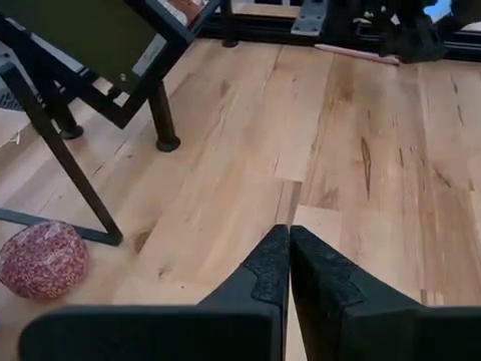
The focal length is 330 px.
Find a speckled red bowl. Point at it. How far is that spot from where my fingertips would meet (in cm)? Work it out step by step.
Where the fingertips would meet: pixel (291, 240), depth ~ 11.0 cm
Speckled red bowl: pixel (41, 262), depth ~ 25.1 cm
Forward = object depth - fingertip depth = 25.1 - 11.0 = 14.1 cm
Right of the fingertips ~ -18.2 cm
Down from the fingertips ~ 4.2 cm
Straight-line distance = sqrt(forward**2 + right**2 + down**2) = sqrt(14.1**2 + (-18.2)**2 + 4.2**2) = 23.4 cm
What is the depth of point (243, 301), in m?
0.059
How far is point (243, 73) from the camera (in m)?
0.515
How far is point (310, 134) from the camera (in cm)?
40.8
